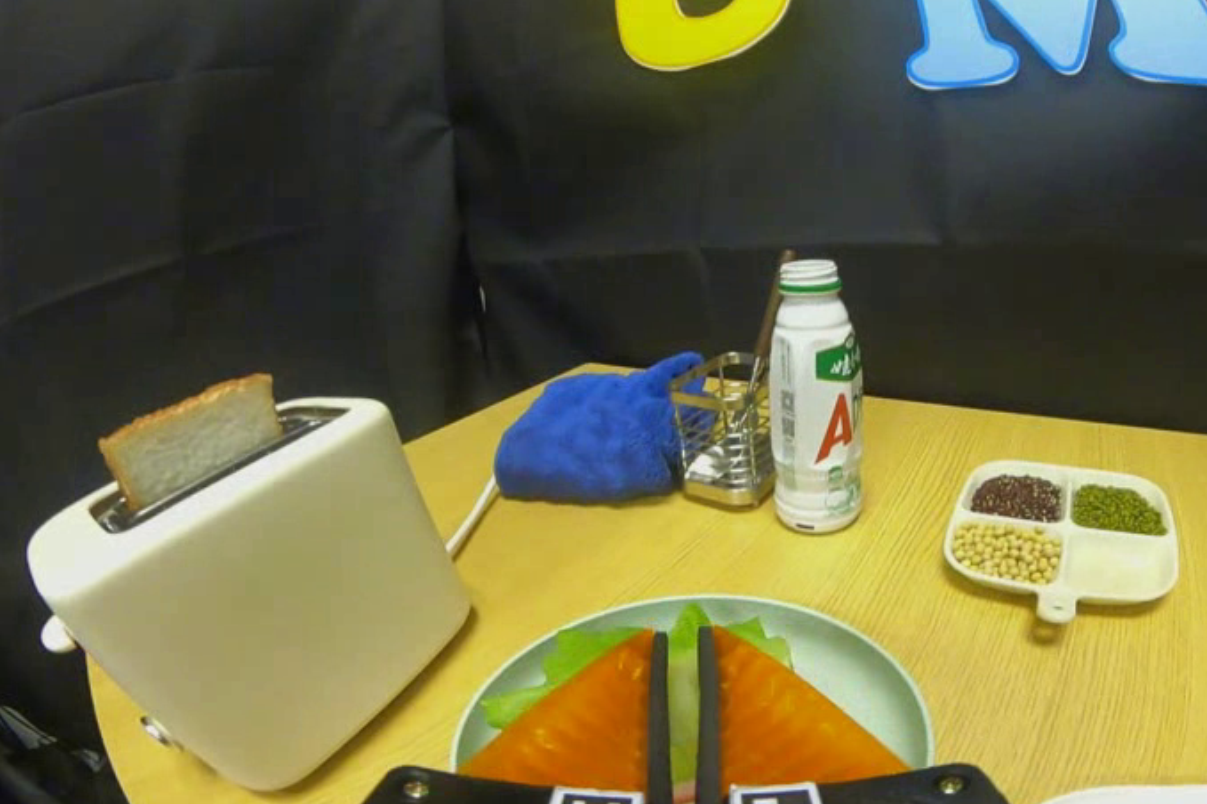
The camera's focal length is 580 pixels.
[request] Suppose a depth sensor read the white toaster as exactly as far away as the white bottle at x=818, y=353, and the reading for the white bottle at x=818, y=353 was accurate. Was the reading for the white toaster too low or too high?
[reply] too high
[request] In an upside-down mirrored copy of this picture, flipped only top to bottom, which half holds the white toaster: right or left?
[reply] left
[request] Sorting objects by depth in ascending order, with depth measured from the camera, which comes last, the white toaster or the white bottle at x=818, y=353?
[reply] the white bottle
[request] If a sideways scanning beam hits the white bottle at x=818, y=353 after the white toaster, is it travelling toward the left or right?
[reply] right
[request] Hooking the plate at x=850, y=669 and towing it rightward across the picture would take it which way, toward the centre or away from the centre?
[reply] away from the centre
